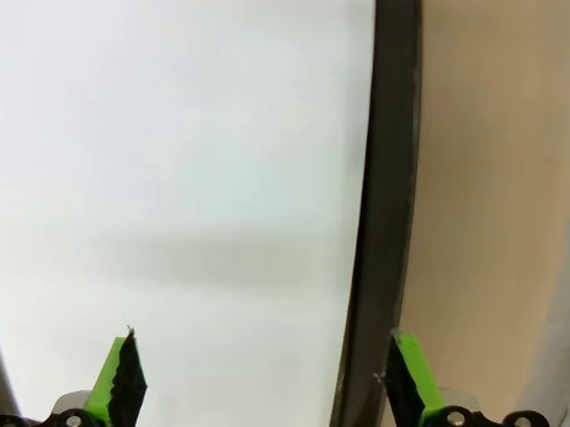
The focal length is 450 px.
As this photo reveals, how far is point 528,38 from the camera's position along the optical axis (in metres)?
0.18

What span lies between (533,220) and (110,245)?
8.62 inches

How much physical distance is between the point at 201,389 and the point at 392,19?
21.4 cm

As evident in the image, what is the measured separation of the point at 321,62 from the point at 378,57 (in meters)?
0.03

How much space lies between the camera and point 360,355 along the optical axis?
22.4cm

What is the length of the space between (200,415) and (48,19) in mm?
232

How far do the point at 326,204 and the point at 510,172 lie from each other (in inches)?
3.74

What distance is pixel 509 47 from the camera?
0.603ft

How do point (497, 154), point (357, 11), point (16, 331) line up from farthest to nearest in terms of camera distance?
point (16, 331)
point (497, 154)
point (357, 11)

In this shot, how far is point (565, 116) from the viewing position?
19.4 cm

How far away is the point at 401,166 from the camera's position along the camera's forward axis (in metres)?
0.18

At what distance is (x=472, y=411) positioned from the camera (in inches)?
3.61

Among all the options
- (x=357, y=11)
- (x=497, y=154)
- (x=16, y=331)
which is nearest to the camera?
(x=357, y=11)

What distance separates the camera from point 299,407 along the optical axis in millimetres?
239

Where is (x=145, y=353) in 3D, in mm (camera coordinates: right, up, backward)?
(-77, -78, -230)

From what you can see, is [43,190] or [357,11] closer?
[357,11]

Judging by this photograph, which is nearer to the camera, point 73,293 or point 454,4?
point 454,4

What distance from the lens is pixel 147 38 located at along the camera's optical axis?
0.18 m

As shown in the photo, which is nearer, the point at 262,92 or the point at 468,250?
the point at 262,92

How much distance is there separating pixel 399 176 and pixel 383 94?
0.119 feet

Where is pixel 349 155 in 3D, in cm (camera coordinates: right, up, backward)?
(2.9, 2.6, -19.7)

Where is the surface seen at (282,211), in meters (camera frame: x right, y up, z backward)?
(-0.001, 0.001, -0.206)

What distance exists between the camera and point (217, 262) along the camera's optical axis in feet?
0.70
